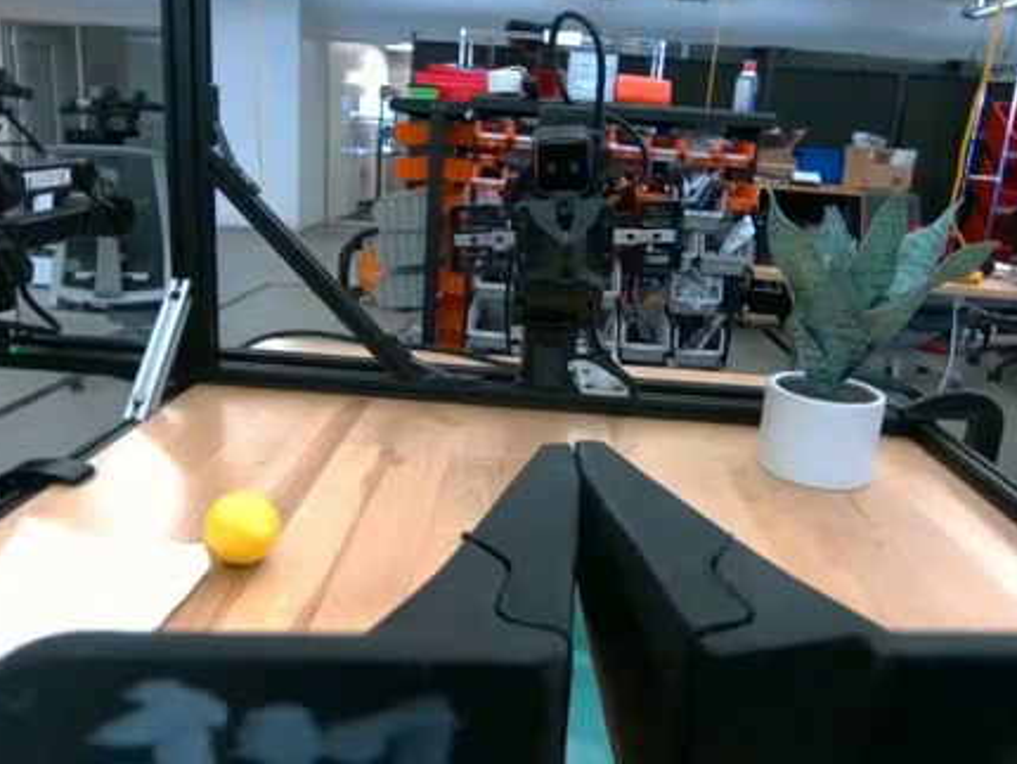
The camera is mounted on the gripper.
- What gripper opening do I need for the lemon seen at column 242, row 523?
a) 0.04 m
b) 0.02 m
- a) 0.04 m
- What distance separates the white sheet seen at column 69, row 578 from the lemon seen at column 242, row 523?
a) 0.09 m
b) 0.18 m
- a) 0.09 m
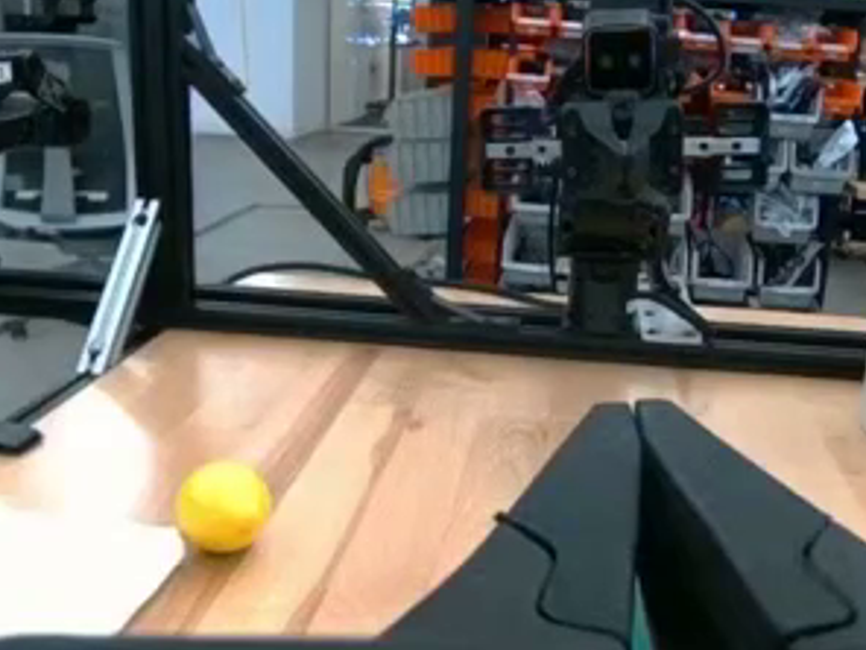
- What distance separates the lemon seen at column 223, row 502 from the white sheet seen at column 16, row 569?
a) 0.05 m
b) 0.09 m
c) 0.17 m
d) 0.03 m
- b) 0.09 m
